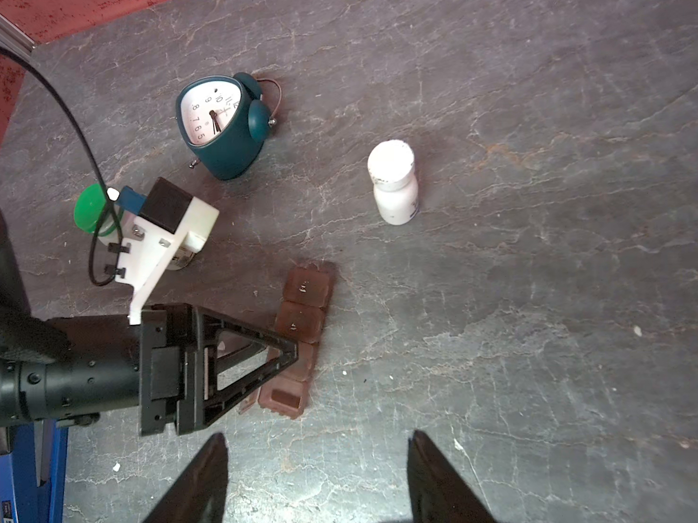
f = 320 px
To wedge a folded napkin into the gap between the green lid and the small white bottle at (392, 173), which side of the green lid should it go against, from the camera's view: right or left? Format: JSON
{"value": "right"}
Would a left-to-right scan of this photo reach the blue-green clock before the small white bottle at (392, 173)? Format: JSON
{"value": "yes"}
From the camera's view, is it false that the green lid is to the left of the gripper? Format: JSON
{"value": "no"}
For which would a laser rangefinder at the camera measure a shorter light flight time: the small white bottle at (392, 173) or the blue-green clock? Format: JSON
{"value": "the small white bottle"}
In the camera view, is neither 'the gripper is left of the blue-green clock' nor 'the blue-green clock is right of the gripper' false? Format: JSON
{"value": "no"}
